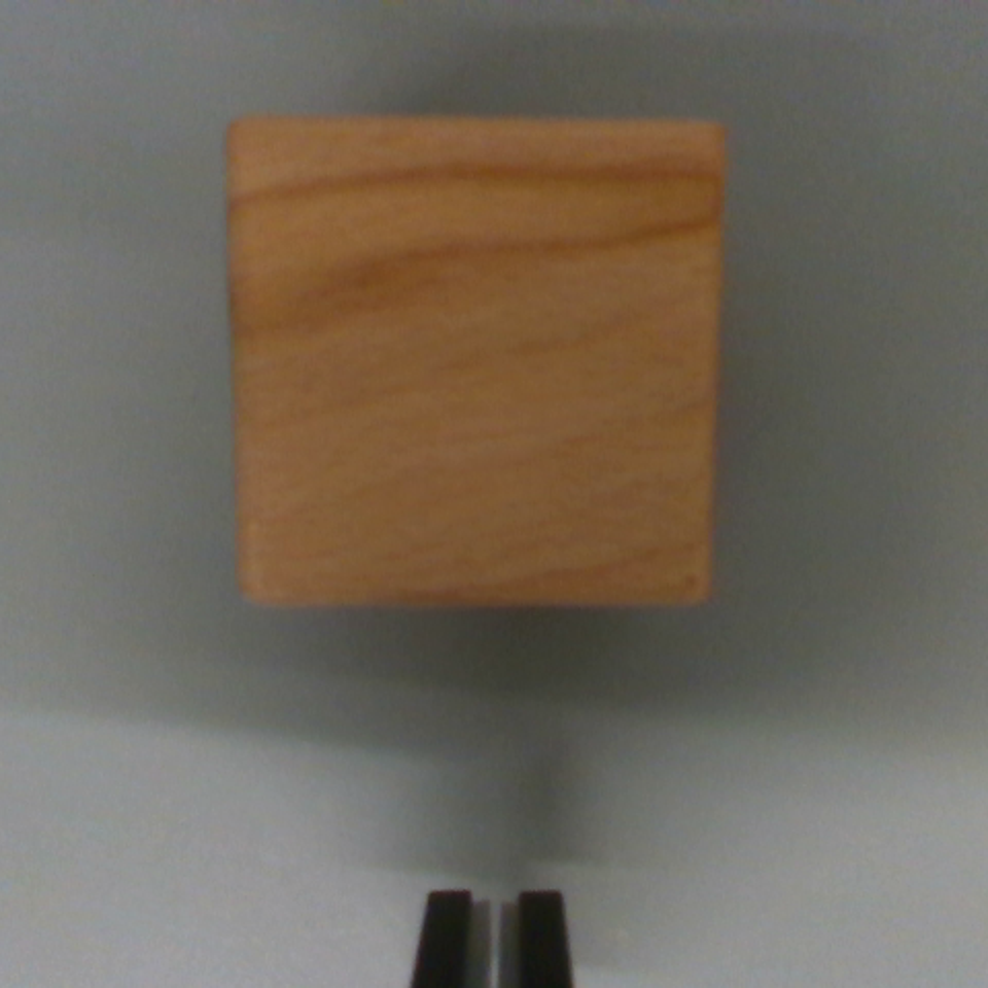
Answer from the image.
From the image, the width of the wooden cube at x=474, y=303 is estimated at 4 cm.
